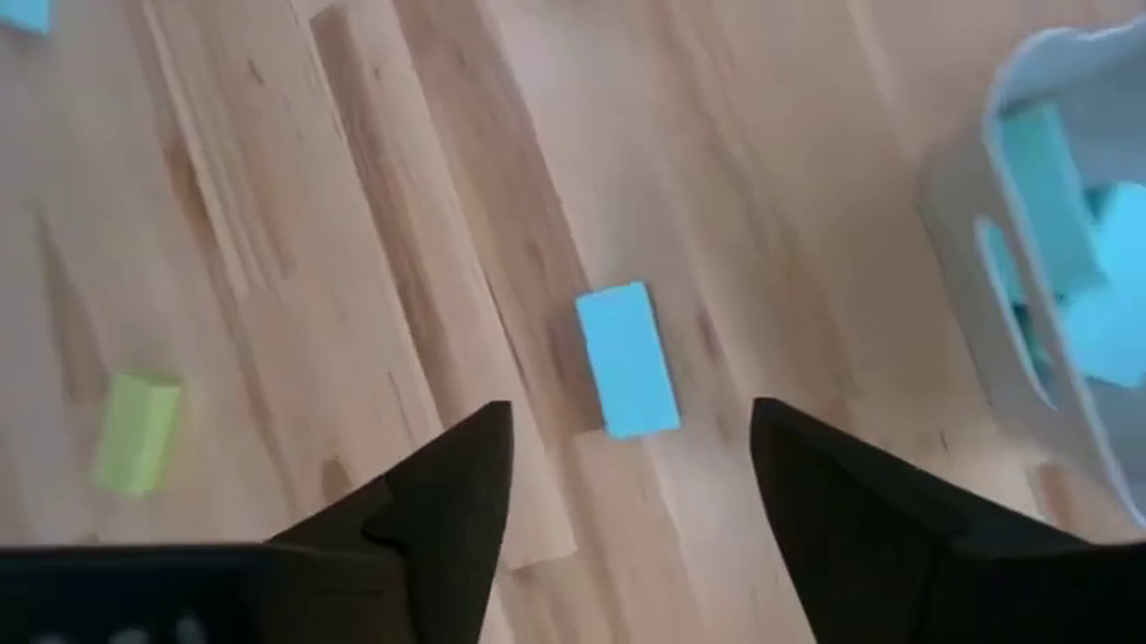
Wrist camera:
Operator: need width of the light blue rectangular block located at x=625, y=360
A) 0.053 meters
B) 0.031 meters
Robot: B
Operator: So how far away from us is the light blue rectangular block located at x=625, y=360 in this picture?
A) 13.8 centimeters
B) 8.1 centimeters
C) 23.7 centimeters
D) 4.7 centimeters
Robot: C
